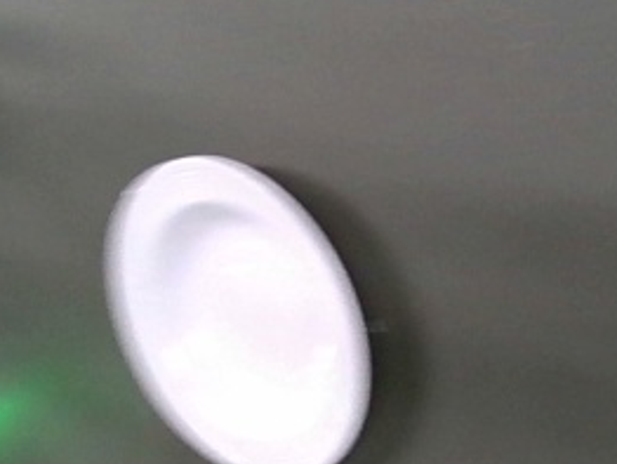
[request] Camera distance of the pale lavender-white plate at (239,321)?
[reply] The pale lavender-white plate at (239,321) lies at roughly 62.7 cm from the camera.
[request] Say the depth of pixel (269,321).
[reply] The camera is separated from pixel (269,321) by 60.4 cm.
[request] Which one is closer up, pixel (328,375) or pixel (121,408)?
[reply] Depth-wise, of pixel (328,375) and pixel (121,408), the nearer is pixel (328,375).
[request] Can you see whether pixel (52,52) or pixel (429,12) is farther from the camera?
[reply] Of pixel (52,52) and pixel (429,12), the camera is farther from pixel (52,52).
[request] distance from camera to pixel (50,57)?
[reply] The camera is separated from pixel (50,57) by 70.4 cm.
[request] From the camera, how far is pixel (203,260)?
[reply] Measured from the camera, pixel (203,260) is 63.0 cm away.
